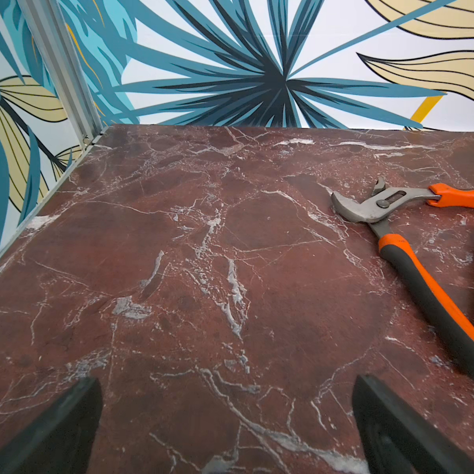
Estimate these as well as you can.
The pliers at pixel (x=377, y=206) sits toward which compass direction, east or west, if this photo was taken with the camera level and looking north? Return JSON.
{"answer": "east"}
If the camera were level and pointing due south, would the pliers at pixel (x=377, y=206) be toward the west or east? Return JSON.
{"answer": "west"}
